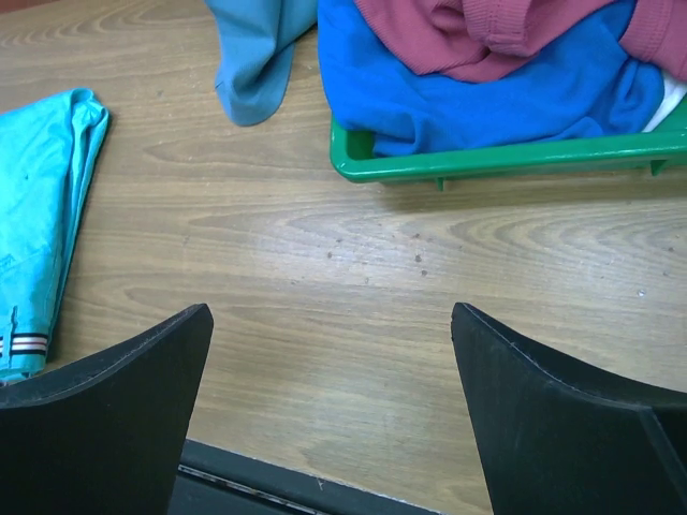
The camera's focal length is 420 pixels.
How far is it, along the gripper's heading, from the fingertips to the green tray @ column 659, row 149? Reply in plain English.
Still 0.089 m.
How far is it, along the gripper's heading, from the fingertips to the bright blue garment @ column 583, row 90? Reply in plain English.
Still 0.151 m.
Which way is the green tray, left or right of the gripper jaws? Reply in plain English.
Right, as far as I can tell.
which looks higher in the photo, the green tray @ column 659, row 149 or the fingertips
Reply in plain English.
In the photo, the green tray @ column 659, row 149 appears higher than the fingertips.
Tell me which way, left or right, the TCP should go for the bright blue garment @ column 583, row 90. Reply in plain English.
Right, judging by the image.
